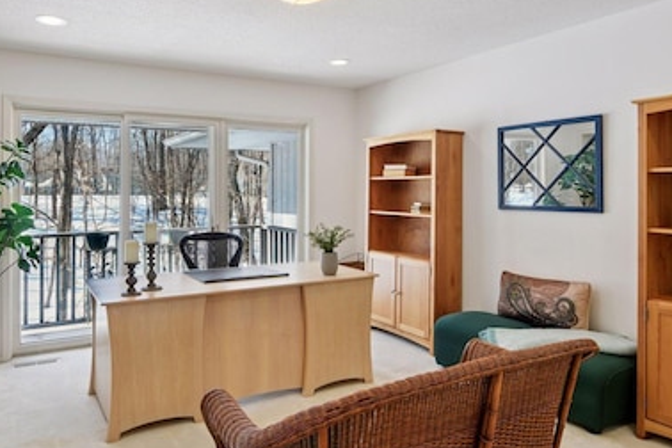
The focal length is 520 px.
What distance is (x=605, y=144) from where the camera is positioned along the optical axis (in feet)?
11.8

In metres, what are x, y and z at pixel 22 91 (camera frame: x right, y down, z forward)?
(-2.56, -1.08, 3.96)

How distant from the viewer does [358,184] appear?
5.88m

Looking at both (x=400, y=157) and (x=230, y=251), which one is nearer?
(x=230, y=251)

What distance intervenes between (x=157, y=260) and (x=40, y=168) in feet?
4.63

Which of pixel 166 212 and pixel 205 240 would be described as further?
pixel 166 212

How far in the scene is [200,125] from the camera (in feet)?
15.9

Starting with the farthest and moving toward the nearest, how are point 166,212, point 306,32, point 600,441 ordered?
point 166,212 → point 306,32 → point 600,441

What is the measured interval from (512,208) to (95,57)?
144 inches

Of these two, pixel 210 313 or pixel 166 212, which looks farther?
pixel 166 212

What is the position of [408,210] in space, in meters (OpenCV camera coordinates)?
(0.70, -0.15, 5.23)

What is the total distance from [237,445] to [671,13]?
134 inches

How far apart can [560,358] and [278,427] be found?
1.06 meters

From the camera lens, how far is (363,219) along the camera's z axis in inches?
228

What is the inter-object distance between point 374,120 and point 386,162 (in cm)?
57

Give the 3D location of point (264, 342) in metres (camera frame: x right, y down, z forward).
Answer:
(-0.48, 0.76, 3.37)

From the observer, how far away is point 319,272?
374 cm

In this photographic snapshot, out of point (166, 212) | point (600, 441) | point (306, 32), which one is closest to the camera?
point (600, 441)

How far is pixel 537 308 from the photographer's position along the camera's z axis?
383cm

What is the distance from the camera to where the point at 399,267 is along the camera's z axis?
189 inches

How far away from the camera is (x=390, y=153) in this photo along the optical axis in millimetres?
5322

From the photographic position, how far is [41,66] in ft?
13.3

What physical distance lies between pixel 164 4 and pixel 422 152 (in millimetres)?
2805
